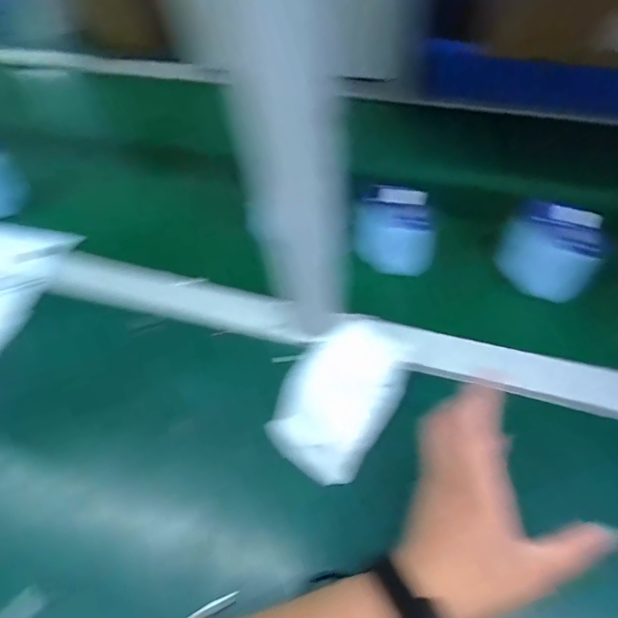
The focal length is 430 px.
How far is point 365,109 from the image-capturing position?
0.825 meters

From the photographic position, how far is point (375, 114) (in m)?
0.829

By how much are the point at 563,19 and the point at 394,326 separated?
1.527 ft

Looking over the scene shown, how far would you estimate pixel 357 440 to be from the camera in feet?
1.248

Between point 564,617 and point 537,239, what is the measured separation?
355 mm

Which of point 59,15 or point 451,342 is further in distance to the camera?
point 59,15

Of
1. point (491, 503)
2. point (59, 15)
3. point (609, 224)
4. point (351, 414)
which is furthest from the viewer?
point (59, 15)

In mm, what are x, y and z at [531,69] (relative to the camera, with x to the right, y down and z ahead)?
(323, -347, 625)

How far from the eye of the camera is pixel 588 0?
1.654 ft

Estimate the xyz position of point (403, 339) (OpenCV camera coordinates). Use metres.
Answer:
(0.092, 0.029, 0.418)

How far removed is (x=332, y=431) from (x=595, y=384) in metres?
0.244

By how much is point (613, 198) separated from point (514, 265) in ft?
0.855

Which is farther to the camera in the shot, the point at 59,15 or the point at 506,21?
the point at 59,15

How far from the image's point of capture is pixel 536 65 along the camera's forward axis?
0.619 metres

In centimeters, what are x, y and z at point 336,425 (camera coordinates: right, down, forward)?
(2.4, 10.4, 38.5)

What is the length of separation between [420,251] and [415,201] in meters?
0.053

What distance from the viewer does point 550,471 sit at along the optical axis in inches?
16.56

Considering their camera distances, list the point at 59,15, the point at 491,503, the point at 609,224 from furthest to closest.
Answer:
the point at 59,15 → the point at 609,224 → the point at 491,503

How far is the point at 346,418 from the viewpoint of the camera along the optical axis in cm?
38.8

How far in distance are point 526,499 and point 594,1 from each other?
565mm

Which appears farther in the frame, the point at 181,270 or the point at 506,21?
the point at 506,21

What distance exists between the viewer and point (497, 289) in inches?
21.98

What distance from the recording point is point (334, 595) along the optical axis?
0.262 metres
